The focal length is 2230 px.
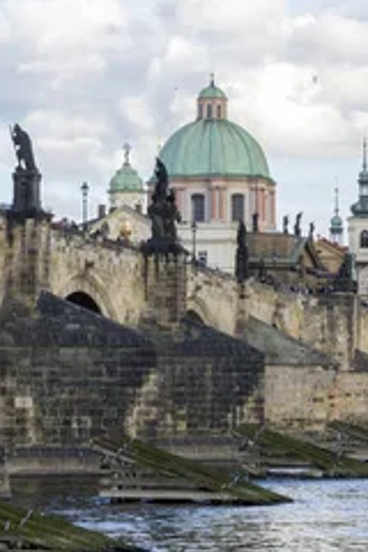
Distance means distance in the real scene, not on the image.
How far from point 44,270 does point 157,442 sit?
21.4 ft

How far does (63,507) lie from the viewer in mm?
42417

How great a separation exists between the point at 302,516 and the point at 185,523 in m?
4.34

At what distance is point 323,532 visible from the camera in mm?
38926

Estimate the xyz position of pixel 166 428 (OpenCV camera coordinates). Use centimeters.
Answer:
(-49, 434, 6310)

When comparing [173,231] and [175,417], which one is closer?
[175,417]

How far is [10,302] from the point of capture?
58551mm

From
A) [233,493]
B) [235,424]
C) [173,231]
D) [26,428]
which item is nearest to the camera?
[233,493]

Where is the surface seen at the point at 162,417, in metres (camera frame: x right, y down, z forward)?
(-0.62, 4.03, 63.36)

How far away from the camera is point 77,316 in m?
57.4

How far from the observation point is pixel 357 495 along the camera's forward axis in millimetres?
53030

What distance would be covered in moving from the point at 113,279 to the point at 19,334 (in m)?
13.7

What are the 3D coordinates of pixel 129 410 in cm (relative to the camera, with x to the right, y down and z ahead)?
(-147, 365, 6037)

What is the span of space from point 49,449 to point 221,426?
410 inches

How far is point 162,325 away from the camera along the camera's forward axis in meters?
74.4

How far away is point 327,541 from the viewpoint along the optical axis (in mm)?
36709

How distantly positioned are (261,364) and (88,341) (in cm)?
1046

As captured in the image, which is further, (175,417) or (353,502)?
(175,417)

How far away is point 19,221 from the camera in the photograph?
59.1 m

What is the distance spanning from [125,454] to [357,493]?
8.50 m

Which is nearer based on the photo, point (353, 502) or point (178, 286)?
point (353, 502)

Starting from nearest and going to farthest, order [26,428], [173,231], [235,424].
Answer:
[26,428] < [235,424] < [173,231]

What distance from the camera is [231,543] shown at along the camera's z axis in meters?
35.3
